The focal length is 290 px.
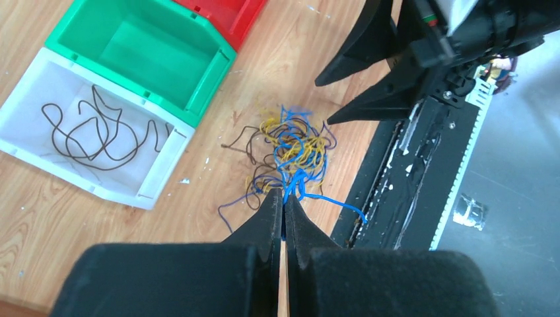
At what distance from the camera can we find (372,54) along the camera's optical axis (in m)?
0.282

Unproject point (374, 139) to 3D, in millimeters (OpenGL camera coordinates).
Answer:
(142, 35, -456)

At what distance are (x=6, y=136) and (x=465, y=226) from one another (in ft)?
2.075

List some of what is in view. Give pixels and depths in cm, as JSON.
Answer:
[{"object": "white bin", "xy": [40, 86], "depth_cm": 32.5}]

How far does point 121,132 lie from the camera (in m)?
0.392

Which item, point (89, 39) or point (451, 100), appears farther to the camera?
point (451, 100)

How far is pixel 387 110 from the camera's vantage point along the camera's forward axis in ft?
0.909

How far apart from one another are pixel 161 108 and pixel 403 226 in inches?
15.13

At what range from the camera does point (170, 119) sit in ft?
1.139

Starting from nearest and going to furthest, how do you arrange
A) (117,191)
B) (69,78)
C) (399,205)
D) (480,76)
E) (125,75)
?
1. (117,191)
2. (69,78)
3. (125,75)
4. (399,205)
5. (480,76)

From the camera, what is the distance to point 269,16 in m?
0.442

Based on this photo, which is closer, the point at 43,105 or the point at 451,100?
the point at 43,105

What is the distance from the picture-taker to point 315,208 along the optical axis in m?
0.428

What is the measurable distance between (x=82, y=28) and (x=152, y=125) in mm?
138

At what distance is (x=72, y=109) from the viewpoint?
38.4 centimetres

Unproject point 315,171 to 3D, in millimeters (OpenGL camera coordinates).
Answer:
(46, -15, -431)

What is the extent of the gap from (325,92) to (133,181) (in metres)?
0.308

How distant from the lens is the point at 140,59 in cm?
40.5
